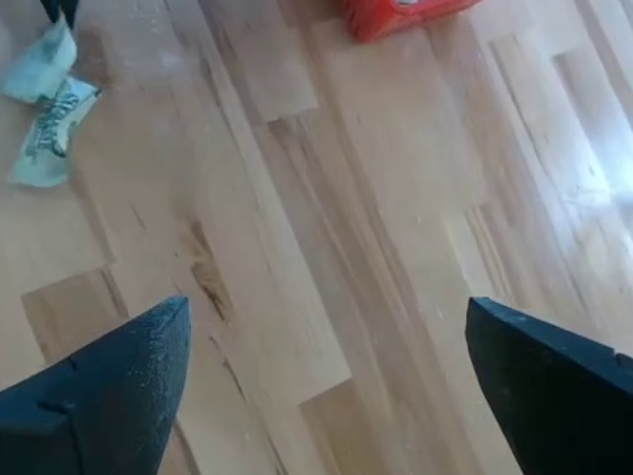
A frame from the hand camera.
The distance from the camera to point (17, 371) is 19.5cm.
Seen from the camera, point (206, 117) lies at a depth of 24.0cm.
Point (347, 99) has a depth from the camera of 27.0cm.
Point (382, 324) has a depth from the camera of 25.5cm.
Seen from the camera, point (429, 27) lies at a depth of 29.7cm.
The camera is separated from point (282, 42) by 26.2cm.
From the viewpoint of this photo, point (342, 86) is 27.0cm away.
